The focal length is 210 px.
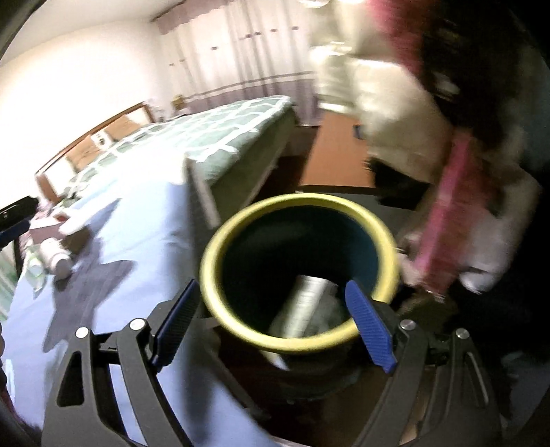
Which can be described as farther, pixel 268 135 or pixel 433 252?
pixel 268 135

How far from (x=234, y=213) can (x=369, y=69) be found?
977 millimetres

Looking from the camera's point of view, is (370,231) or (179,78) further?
(179,78)

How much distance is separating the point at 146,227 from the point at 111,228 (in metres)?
0.10

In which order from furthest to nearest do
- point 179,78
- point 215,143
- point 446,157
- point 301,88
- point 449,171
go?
point 179,78, point 301,88, point 215,143, point 446,157, point 449,171

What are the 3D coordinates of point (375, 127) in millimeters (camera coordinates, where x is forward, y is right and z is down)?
(181, 101, -96)

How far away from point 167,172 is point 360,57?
1.292 feet

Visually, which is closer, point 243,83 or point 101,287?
point 101,287

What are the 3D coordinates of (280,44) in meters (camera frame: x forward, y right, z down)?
(2.053, 0.086, -2.319)

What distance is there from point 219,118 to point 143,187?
1.47m

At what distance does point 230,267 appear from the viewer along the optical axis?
0.981 feet

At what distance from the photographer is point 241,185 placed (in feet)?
3.69

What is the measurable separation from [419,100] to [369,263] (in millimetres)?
215

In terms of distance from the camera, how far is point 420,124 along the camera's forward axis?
142 mm

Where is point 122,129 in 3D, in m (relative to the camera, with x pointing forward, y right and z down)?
(2.034, -1.960, -1.212)

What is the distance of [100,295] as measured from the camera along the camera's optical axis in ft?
0.60

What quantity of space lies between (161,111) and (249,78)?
5.072 feet

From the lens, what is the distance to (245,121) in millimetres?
1283

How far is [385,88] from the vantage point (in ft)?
0.49

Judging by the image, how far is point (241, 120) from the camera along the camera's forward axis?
1329 mm

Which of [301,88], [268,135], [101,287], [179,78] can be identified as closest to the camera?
[101,287]

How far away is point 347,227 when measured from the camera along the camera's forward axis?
0.30 metres

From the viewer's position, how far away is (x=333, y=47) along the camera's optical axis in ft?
0.65
